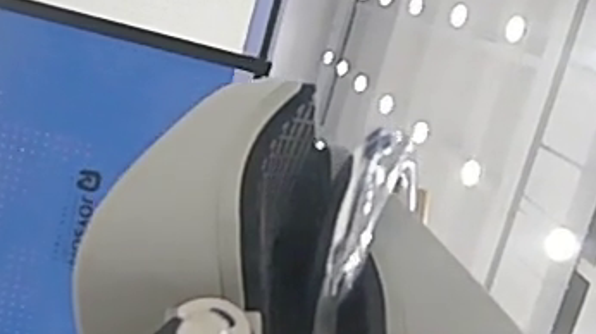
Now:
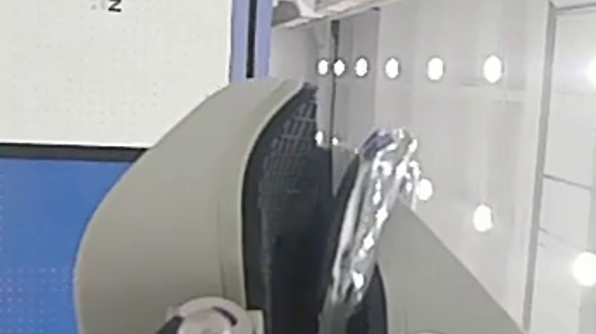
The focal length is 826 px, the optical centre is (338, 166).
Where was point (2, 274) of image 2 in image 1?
out of view
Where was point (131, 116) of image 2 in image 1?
out of view
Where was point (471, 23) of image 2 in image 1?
out of view
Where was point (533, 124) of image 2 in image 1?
[541, 93]
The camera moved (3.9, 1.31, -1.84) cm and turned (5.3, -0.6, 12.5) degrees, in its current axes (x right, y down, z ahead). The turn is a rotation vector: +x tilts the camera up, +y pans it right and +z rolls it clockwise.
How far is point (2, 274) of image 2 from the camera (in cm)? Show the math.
Match in image 1: out of view, so can't triangulate
Depth ≈ 332.5 cm
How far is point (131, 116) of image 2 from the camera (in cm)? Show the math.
Match in image 1: out of view, so can't triangulate
Depth ≈ 328.0 cm
